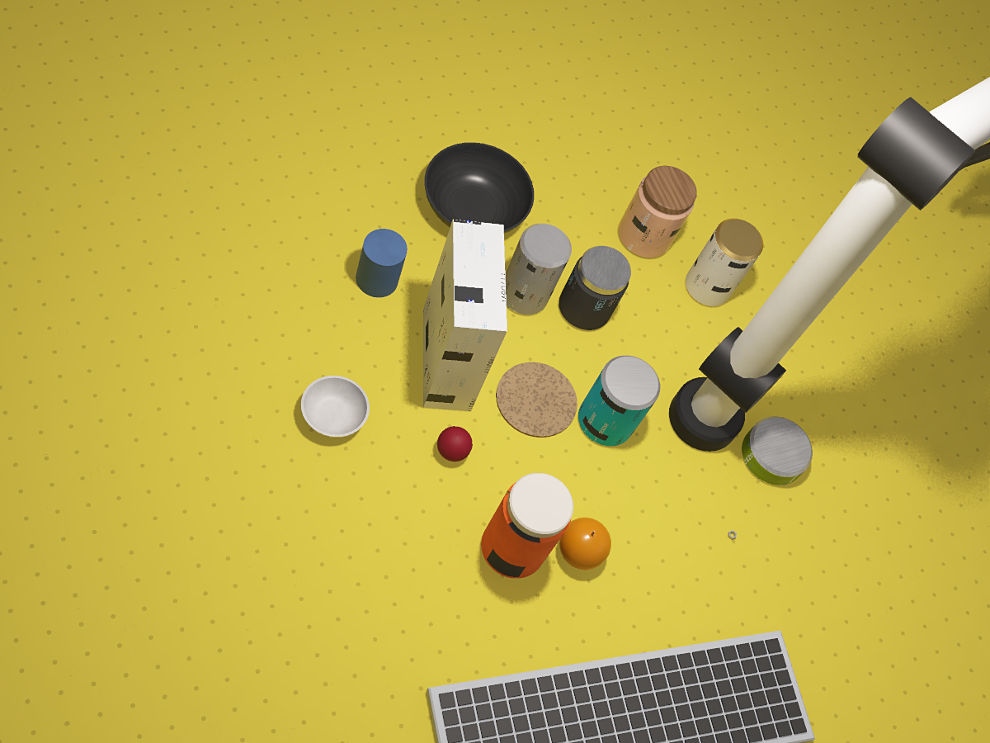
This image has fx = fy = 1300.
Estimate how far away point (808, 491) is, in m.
1.663
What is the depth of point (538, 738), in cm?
141.8
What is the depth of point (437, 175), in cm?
174.4
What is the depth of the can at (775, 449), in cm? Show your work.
Real size ~ 8.4 cm
Endpoints: (753, 427), (800, 474)
Size in the image = sqrt((800 - 753)**2 + (474 - 427)**2) = 66 px
Depth = focal length * real size / size in the image = 1300 * 8.4 / 66 = 165.5 cm
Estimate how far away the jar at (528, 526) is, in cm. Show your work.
Real size ~ 7.5 cm
Endpoints: (497, 508), (557, 543)
Size in the image = sqrt((557 - 497)**2 + (543 - 508)**2) = 69 px
Depth = focal length * real size / size in the image = 1300 * 7.5 / 69 = 141.3 cm
